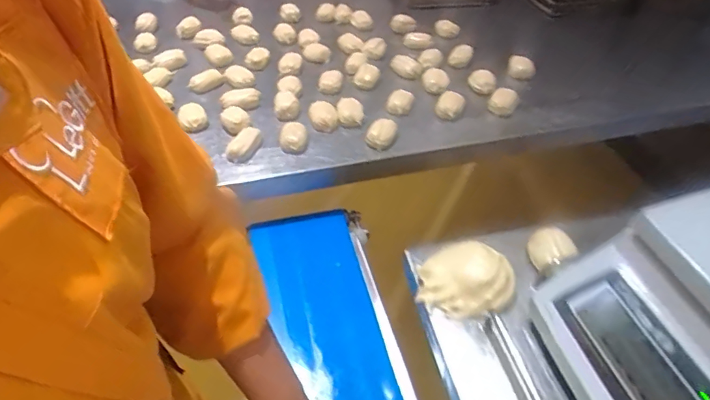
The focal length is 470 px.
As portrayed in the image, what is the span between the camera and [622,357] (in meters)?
0.357

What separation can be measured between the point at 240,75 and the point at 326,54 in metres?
0.205

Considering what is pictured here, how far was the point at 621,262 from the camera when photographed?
15.09 inches

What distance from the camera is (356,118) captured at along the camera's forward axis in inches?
32.49

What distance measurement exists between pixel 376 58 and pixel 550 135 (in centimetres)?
38.4

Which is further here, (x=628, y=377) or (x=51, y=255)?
(x=628, y=377)

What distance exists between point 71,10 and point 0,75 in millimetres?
81

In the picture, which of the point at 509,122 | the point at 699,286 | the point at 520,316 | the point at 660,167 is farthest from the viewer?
the point at 660,167

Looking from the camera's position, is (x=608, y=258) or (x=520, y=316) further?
(x=520, y=316)

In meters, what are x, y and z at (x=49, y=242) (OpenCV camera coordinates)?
(-0.126, 0.017, 0.195)

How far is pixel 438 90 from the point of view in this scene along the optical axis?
34.76 inches

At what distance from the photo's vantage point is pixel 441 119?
846mm

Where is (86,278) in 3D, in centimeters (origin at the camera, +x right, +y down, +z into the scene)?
(-11.7, 3.4, 20.6)

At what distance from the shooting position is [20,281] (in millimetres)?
183

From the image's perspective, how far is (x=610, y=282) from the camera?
38.0 cm

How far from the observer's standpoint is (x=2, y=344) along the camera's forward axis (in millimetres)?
174

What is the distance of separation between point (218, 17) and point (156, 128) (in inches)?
43.90

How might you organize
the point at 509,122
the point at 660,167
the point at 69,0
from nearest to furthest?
1. the point at 69,0
2. the point at 509,122
3. the point at 660,167

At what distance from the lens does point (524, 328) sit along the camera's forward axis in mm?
433

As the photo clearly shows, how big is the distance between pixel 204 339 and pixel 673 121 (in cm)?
87.8

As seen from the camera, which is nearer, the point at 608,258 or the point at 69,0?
the point at 69,0

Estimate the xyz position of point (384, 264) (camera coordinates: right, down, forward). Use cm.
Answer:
(5.9, 12.9, 93.4)

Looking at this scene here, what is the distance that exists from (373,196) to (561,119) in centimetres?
35.5
